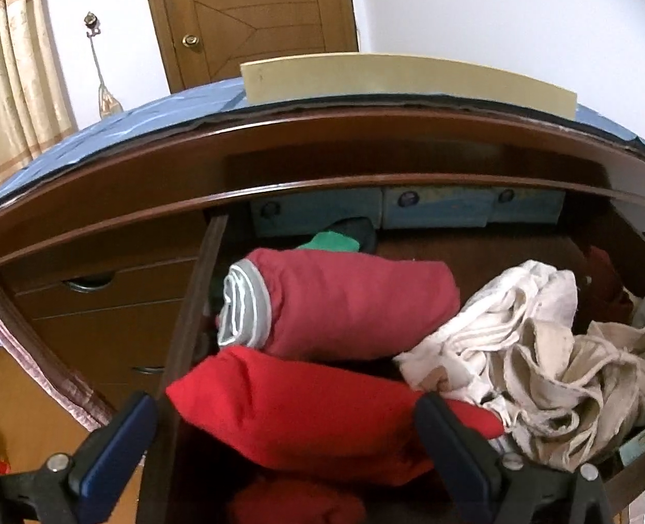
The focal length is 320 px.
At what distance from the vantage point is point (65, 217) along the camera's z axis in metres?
0.176

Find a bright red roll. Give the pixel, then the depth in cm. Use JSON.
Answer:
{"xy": [308, 413], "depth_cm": 10.2}

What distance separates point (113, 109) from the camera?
100.1 cm

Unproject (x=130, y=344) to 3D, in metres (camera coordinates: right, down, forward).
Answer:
(-0.227, 0.094, 0.317)

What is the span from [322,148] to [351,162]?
0.021 metres

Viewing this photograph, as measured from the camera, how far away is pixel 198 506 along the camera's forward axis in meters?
0.093

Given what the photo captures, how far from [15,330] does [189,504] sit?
41.8 cm

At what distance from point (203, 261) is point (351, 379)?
0.117 metres

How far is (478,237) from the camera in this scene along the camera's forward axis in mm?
337

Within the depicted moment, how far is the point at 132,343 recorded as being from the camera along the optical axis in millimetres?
316

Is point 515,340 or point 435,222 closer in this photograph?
point 515,340

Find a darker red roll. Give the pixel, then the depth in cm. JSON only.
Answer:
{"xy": [345, 303], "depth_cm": 16.6}

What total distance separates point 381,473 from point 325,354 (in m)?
0.074

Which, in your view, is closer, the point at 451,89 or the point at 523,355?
the point at 523,355

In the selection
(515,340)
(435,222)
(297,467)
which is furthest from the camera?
(435,222)

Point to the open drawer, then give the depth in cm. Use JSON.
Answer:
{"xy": [189, 314], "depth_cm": 15.1}

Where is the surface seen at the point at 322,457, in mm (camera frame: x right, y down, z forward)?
(2, 70, 98)

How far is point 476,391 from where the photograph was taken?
5.34 inches

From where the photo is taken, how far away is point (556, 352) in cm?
11.8

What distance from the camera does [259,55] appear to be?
3.865ft
